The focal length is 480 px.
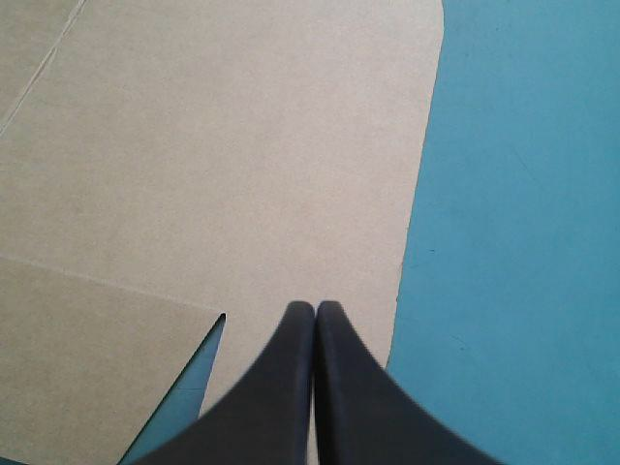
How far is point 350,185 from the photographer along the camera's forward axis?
33.4 centimetres

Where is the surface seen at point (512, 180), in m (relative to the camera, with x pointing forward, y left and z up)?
(0.350, -0.148, 0.021)

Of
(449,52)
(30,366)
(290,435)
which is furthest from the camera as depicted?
(449,52)

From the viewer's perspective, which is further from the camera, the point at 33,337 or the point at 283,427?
the point at 33,337

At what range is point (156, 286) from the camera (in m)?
0.29

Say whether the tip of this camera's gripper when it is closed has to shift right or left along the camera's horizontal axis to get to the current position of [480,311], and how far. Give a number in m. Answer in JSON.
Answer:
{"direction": "right", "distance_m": 0.108}

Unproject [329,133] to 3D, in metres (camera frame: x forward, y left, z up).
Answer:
(0.350, -0.015, 0.056)

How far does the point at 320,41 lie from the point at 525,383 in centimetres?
28.5

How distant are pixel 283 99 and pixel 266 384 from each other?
299 millimetres

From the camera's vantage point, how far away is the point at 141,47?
1.191ft

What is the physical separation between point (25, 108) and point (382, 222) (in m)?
0.26

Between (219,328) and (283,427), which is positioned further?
(219,328)

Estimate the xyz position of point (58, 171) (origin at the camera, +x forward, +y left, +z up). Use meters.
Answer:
(0.314, 0.163, 0.025)

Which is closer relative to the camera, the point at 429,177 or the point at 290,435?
the point at 290,435

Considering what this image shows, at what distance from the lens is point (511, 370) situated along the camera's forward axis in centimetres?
29.4

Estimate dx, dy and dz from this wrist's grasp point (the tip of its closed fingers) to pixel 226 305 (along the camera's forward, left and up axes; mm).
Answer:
(167, 51, -26)

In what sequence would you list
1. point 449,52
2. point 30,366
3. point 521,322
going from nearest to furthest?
point 30,366, point 521,322, point 449,52

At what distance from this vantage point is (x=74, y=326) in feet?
0.90

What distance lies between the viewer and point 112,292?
286mm

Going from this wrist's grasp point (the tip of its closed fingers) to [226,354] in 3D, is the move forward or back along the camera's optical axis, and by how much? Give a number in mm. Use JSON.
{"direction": "forward", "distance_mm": 156}

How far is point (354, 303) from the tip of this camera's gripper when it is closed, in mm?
181

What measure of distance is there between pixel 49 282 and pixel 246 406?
254mm

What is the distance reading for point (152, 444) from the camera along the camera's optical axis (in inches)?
10.06

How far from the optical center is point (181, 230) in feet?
1.01

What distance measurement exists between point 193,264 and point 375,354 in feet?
0.41

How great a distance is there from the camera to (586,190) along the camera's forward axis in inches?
13.92

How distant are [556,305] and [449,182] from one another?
0.11 meters
